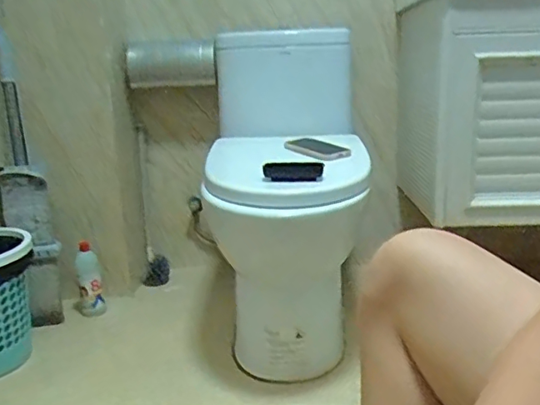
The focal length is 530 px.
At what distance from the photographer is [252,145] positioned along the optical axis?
1243 millimetres

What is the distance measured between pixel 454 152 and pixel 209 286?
782 millimetres

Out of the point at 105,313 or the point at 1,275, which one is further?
the point at 105,313

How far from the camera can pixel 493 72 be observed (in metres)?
1.074

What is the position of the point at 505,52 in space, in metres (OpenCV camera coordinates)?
(0.472, -0.302, 1.068)

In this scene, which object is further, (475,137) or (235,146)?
(235,146)

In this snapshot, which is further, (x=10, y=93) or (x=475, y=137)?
(x=10, y=93)

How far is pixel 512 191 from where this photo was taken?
3.708 ft

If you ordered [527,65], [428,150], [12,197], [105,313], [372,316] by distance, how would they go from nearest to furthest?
[372,316], [527,65], [12,197], [105,313], [428,150]

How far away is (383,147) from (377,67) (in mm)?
226

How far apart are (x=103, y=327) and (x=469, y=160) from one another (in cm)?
94.1

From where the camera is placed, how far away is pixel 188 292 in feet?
4.903

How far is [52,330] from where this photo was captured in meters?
1.285

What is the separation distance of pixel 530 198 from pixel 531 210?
0.086 feet

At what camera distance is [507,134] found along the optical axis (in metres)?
1.114

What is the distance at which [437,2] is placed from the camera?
142.7 cm

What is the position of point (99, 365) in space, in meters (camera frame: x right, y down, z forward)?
(-0.402, 0.384, 1.257)

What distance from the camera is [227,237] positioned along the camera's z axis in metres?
1.255

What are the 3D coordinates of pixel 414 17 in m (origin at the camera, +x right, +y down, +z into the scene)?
(0.388, -0.495, 1.429)

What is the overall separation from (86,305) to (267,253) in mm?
459

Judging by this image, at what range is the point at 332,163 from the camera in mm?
1080

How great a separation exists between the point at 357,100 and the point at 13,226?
921mm

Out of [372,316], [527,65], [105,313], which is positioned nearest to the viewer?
[372,316]
